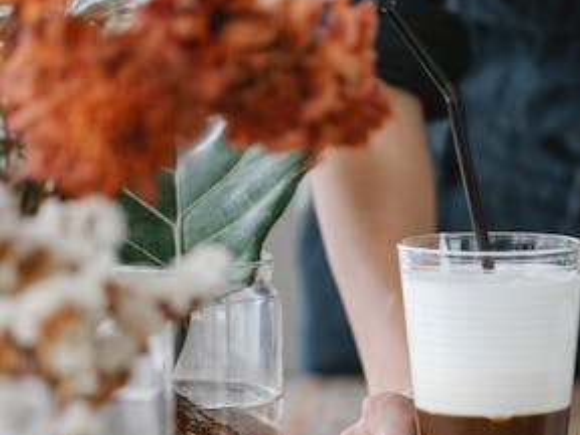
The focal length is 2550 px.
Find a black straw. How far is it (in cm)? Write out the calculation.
Pixel: (454, 121)
Edges: (393, 1), (492, 264)
Span in the image = sqrt((492 - 393)^2 + (264 - 1)^2) = 281 px
Physical span: about 12.6 cm
Distance = focal length * physical span / span in the image = 2550 * 12.6 / 281 = 114.3 cm
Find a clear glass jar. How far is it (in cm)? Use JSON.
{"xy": [230, 425], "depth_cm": 118.6}
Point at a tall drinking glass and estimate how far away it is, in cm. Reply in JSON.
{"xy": [492, 383], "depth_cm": 112.5}
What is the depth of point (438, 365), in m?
1.134
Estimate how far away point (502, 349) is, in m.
1.120
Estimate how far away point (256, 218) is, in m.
1.131
